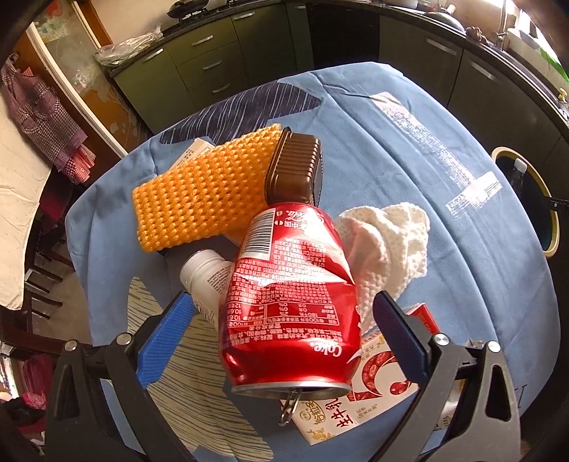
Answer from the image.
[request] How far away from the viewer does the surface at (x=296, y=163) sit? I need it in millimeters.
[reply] about 141 millimeters
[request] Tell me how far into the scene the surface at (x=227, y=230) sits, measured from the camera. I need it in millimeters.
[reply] about 163 millimeters
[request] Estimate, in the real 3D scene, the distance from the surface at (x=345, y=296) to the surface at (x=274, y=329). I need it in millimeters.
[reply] about 41 millimeters
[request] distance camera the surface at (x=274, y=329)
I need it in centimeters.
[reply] about 7.7 centimeters
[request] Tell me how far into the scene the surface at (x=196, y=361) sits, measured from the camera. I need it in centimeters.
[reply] about 15.9 centimeters
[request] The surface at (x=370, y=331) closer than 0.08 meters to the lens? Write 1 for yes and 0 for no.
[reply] 0
